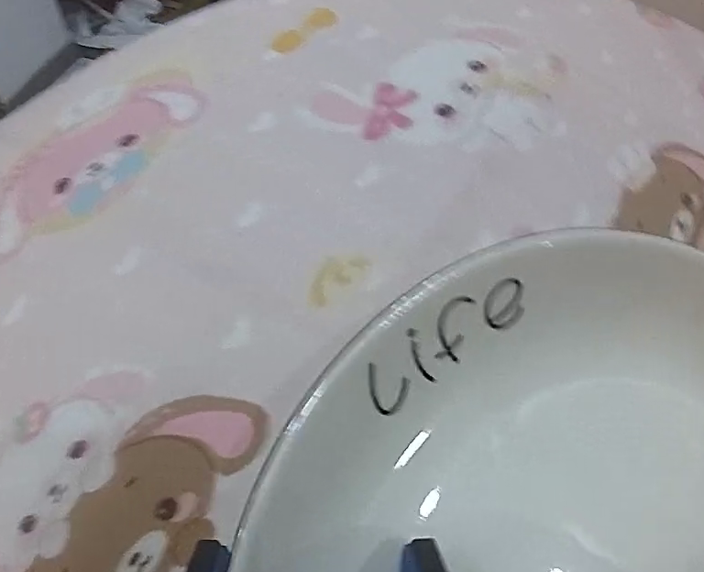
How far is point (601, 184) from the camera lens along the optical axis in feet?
0.606

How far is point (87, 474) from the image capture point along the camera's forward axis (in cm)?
12.8

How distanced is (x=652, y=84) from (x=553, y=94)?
61mm

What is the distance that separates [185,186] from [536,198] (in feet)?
0.367

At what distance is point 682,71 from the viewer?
0.229 metres

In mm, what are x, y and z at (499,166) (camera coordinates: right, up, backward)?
(49, 42, -183)

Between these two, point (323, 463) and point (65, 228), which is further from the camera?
point (65, 228)

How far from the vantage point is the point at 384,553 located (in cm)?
11.6

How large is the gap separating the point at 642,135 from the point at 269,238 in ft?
0.502

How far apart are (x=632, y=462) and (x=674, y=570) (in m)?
0.034

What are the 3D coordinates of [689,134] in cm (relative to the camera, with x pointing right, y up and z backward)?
(14.4, 7.3, -20.6)

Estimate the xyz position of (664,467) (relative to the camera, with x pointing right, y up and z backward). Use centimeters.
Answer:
(8.8, -4.6, -13.3)

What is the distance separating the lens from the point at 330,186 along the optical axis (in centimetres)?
17.4

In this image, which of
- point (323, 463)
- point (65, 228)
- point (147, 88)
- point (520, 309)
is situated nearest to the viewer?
point (323, 463)

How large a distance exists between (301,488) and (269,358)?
0.045 metres

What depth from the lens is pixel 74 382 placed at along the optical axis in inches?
5.49

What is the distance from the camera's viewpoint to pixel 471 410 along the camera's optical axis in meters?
0.133

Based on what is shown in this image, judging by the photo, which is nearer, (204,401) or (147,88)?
(204,401)

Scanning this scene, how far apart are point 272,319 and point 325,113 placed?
0.262 ft

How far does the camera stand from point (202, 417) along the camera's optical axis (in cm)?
13.7

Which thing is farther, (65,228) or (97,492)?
(65,228)

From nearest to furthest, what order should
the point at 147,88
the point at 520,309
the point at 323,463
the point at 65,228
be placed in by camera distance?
the point at 323,463
the point at 520,309
the point at 65,228
the point at 147,88

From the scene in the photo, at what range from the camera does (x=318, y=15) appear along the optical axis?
8.54 inches
